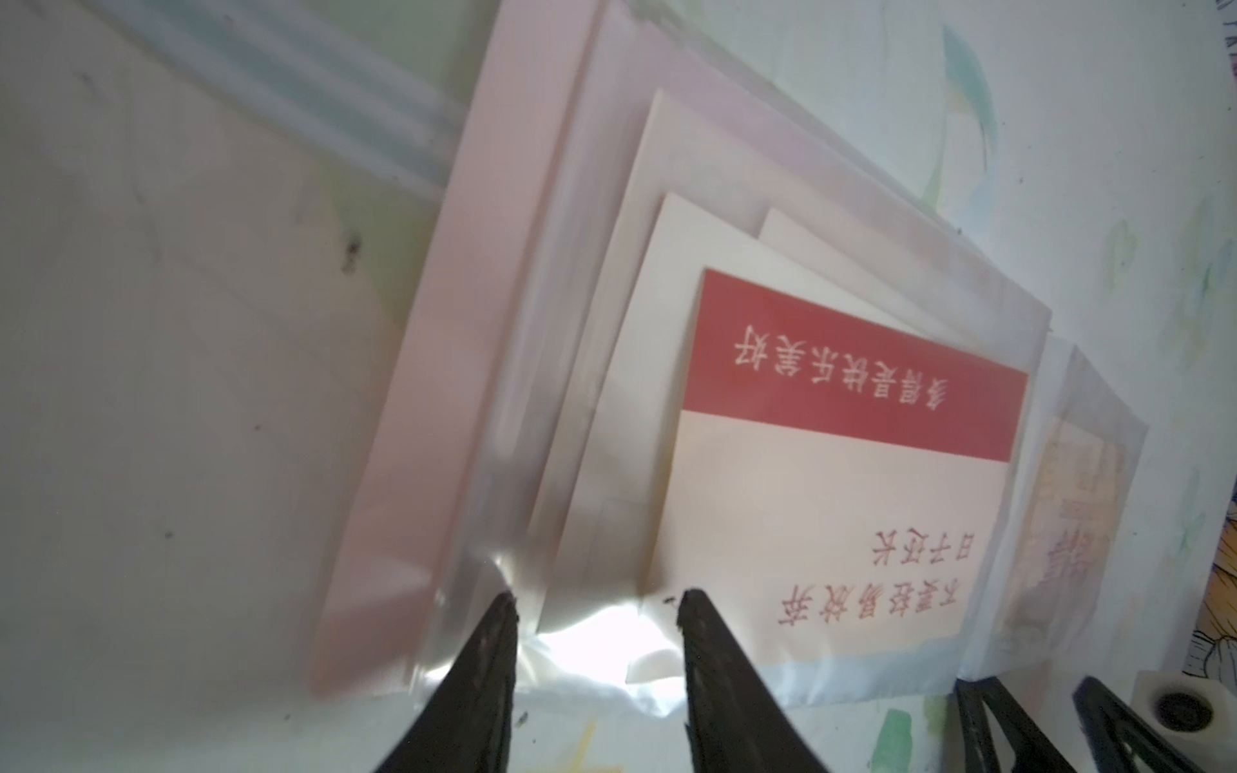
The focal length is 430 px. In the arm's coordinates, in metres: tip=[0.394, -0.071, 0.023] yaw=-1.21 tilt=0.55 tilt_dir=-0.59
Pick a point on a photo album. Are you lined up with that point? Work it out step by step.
Photo album: pixel (428, 401)
Spot straight below the gripper: (587, 592)
Gap right in the picture ≈ -0.032 m
Gap up in the picture ≈ 0.047 m
Picture right, in the arm's axes = (cos(yaw), sin(yaw)) = (cos(-1.21), sin(-1.21)) = (0.353, -0.936)
Picture up, in the arm's axes = (-sin(yaw), cos(yaw)) = (0.936, 0.353)
Move = gap right × picture right + gap up × picture up = -0.032 × (0.353, -0.936) + 0.047 × (0.936, 0.353) = (0.033, 0.047) m
Target = tip + move = (0.394, -0.071) + (0.033, 0.047) = (0.427, -0.024) m
Length of the move = √(0.033² + 0.047²) = 0.057 m
Lined up (within 0.02 m)? 0.057 ≥ 0.02, so no
